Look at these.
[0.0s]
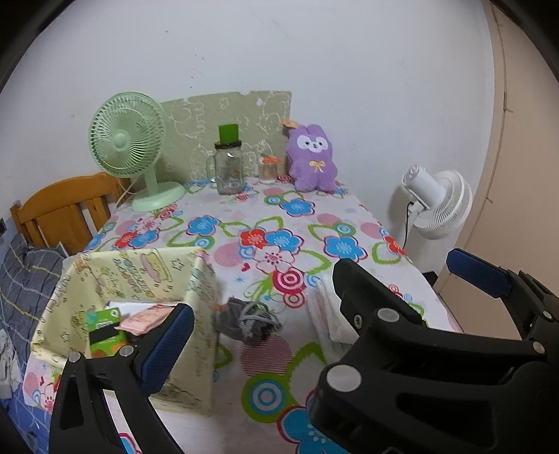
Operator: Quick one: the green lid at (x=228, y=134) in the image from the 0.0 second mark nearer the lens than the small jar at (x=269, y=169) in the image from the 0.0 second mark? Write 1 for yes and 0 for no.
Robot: 1
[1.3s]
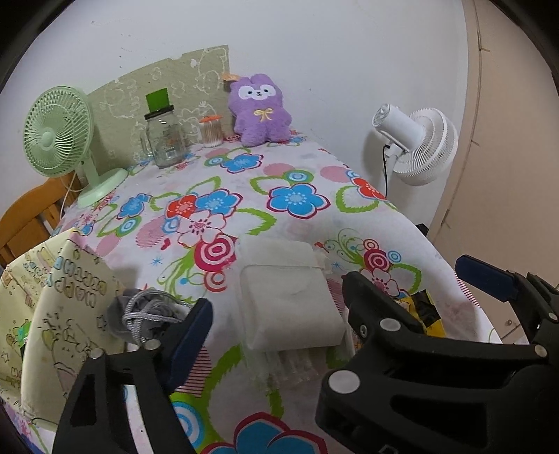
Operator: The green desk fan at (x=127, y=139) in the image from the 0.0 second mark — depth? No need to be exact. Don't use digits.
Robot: Thirty-four centimetres.
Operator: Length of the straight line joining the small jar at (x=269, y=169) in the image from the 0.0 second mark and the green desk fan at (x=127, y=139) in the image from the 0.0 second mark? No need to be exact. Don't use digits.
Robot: Forty centimetres.
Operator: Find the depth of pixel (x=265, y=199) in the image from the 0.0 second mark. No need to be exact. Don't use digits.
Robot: Fifty-four centimetres.
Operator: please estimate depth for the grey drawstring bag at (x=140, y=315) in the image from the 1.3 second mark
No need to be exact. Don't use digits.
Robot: Twelve centimetres.
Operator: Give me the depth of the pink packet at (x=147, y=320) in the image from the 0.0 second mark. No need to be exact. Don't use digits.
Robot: Nineteen centimetres.
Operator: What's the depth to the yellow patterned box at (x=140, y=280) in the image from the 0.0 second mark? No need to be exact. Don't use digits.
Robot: Twenty-two centimetres.
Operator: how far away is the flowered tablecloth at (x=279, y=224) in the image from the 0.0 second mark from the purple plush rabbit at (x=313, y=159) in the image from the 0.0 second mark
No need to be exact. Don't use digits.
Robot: Twenty-four centimetres.
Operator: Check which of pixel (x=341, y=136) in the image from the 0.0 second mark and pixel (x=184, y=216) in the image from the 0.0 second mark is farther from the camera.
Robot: Pixel (x=341, y=136) in the image from the 0.0 second mark.
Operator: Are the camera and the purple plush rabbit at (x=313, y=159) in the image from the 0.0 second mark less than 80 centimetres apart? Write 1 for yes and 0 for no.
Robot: 1
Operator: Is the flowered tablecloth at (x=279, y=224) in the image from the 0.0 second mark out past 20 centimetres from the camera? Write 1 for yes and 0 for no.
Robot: 1
